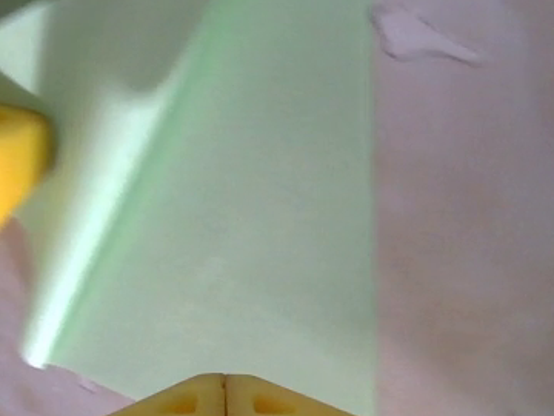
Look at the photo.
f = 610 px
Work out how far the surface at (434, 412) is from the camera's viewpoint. approx. 10.6 cm
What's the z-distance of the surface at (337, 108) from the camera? approx. 9.9 cm
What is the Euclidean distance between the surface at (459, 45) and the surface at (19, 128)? approx. 8.8 cm
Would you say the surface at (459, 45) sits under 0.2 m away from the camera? yes
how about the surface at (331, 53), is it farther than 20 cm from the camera no
